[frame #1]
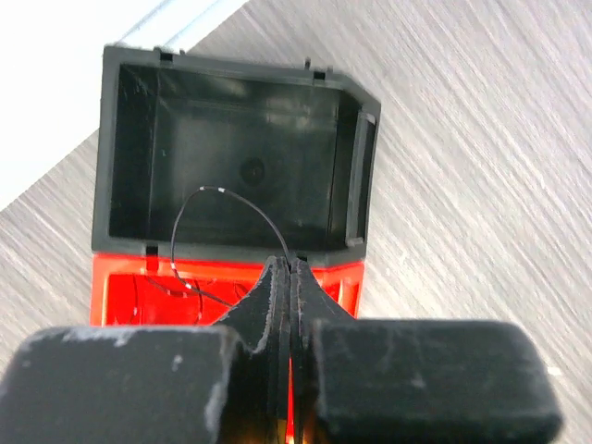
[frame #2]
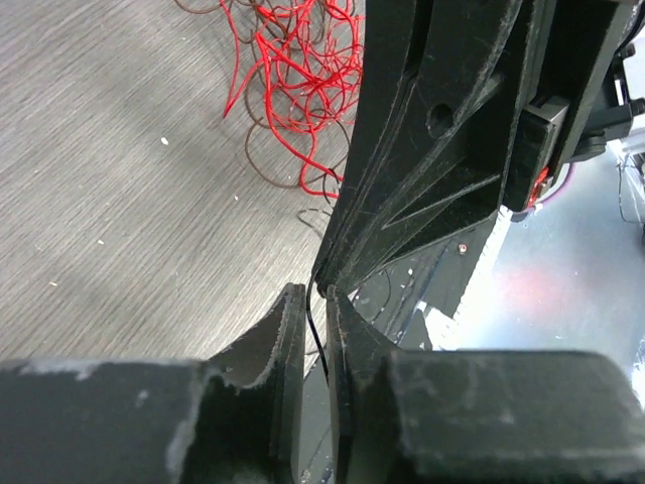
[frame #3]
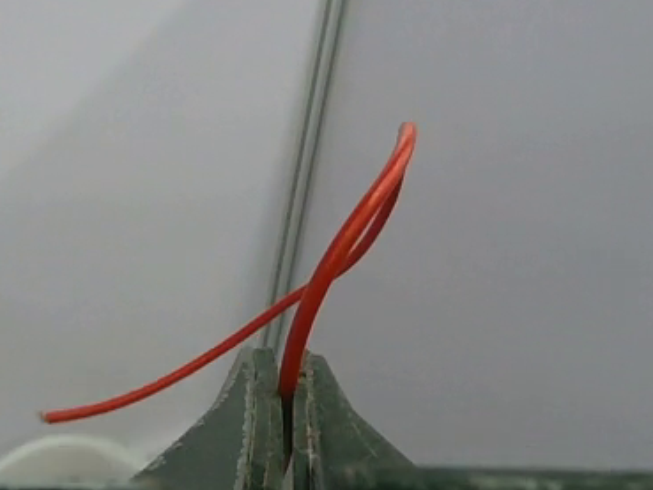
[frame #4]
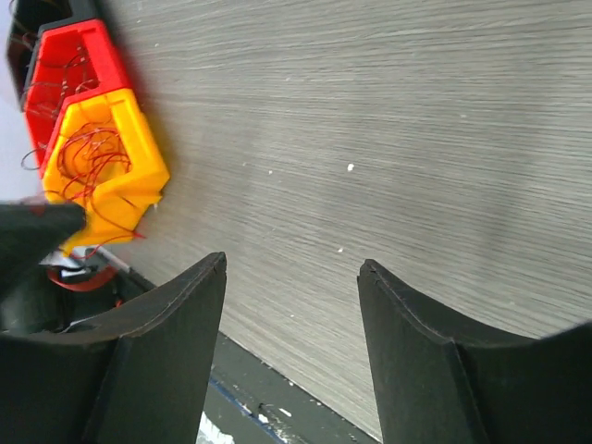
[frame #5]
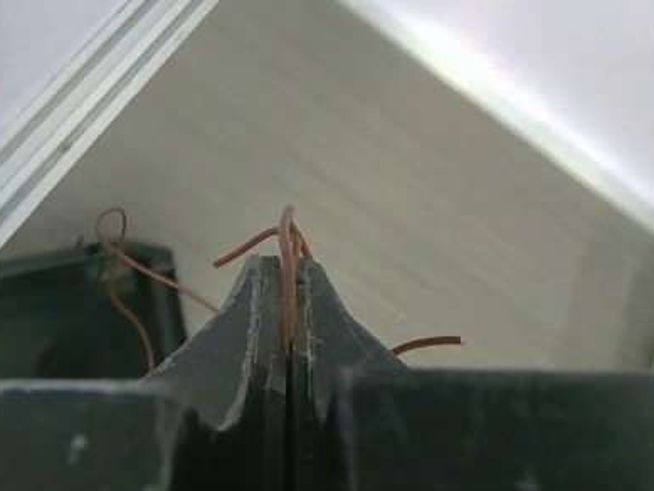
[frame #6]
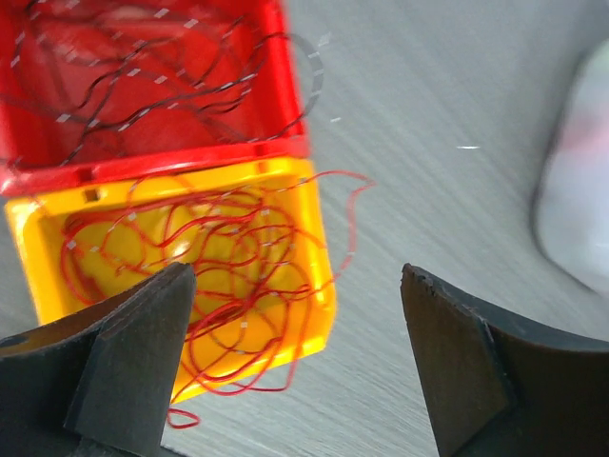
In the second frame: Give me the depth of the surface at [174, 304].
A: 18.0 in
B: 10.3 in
B: 10.3 in
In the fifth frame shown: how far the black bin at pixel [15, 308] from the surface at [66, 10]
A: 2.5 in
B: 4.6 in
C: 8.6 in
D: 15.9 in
C: 8.6 in
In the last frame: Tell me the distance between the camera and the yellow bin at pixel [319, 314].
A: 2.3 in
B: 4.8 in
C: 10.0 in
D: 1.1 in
C: 10.0 in
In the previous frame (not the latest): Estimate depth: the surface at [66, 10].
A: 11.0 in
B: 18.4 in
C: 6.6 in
B: 18.4 in
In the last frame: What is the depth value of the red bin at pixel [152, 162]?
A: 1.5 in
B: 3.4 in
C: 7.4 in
C: 7.4 in
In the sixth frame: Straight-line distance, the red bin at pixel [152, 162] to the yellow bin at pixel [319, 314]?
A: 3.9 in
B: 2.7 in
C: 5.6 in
C: 5.6 in
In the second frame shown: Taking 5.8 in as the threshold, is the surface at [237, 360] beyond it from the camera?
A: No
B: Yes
A: No
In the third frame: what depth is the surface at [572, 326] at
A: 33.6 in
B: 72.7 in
A: 33.6 in
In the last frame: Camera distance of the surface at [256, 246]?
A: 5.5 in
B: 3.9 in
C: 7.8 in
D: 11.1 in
D: 11.1 in
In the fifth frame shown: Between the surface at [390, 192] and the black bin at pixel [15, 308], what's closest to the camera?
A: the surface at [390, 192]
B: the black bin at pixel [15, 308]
B: the black bin at pixel [15, 308]
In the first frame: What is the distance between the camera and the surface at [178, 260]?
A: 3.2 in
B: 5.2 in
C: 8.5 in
C: 8.5 in
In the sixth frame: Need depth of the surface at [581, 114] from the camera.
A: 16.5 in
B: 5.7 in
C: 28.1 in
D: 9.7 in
A: 16.5 in
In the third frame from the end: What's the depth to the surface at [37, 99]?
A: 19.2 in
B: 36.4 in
A: 19.2 in
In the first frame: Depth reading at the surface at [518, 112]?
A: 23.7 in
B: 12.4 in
B: 12.4 in
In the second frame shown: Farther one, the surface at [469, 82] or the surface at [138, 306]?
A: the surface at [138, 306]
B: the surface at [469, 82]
A: the surface at [138, 306]
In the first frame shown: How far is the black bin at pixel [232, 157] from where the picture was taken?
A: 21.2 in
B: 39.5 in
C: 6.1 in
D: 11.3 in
D: 11.3 in
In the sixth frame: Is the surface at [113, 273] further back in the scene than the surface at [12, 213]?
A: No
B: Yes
B: Yes
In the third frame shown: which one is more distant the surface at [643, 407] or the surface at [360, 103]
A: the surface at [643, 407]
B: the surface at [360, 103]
B: the surface at [360, 103]
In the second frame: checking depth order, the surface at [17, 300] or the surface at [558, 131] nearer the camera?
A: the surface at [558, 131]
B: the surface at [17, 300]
A: the surface at [558, 131]
